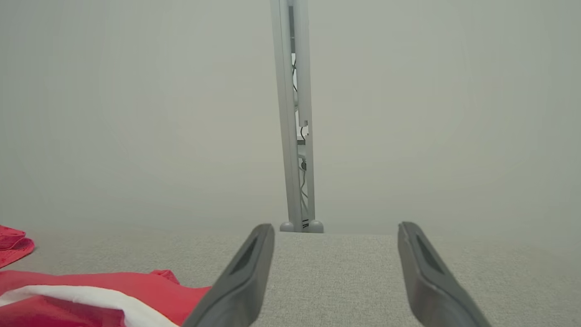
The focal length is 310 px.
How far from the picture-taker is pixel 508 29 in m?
0.61

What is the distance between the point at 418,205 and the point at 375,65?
0.35 m

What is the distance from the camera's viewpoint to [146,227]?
2.897 ft

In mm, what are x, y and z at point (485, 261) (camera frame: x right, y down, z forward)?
(258, 129, 363)

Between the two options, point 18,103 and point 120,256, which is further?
point 18,103

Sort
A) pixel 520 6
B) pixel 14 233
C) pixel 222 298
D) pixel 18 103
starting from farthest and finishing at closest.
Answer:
1. pixel 18 103
2. pixel 520 6
3. pixel 14 233
4. pixel 222 298

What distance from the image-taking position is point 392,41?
2.197 ft

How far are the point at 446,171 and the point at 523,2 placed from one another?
1.220 feet

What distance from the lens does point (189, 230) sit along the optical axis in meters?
0.86

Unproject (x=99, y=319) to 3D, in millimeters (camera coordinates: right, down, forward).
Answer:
(-152, 125, 250)

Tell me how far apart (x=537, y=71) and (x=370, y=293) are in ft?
2.07

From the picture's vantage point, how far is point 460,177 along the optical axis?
27.46 inches

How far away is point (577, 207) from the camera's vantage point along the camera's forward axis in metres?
0.65

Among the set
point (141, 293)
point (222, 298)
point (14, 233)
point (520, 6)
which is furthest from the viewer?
point (520, 6)

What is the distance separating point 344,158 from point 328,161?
1.55 inches

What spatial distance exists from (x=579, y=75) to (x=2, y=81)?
4.387 feet

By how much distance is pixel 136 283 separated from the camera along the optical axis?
0.28 m

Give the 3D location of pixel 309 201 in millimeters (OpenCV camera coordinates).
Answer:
(51, 99, 796)

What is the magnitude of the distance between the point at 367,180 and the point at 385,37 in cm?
31.8

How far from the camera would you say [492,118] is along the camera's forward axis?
25.75 inches

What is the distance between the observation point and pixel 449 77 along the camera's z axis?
0.66 meters

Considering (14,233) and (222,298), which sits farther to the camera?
(14,233)
